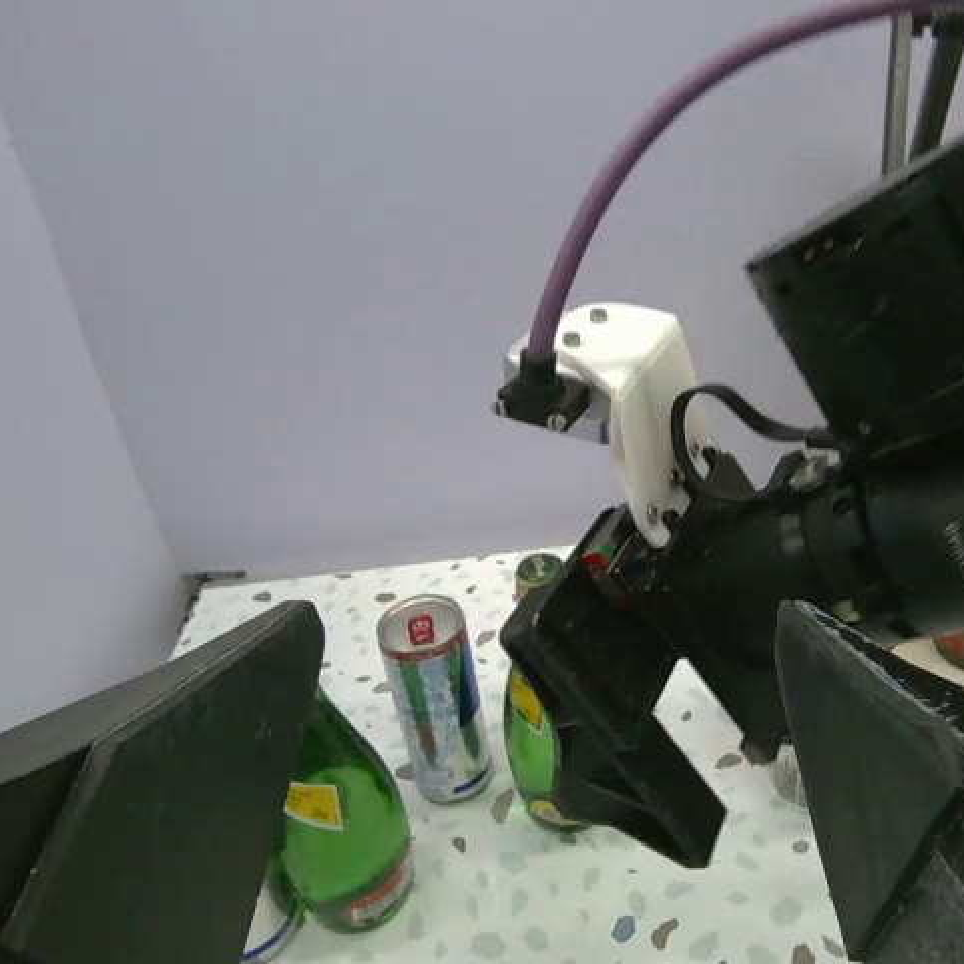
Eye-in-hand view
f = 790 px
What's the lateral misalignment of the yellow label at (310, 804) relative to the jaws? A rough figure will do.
Around 13 cm left.
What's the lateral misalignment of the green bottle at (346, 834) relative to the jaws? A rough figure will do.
Around 11 cm left.
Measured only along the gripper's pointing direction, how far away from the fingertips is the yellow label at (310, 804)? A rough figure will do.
Approx. 6 cm.
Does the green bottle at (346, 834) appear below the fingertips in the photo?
Yes.
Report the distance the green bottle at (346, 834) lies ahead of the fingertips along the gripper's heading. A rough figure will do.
5 cm.
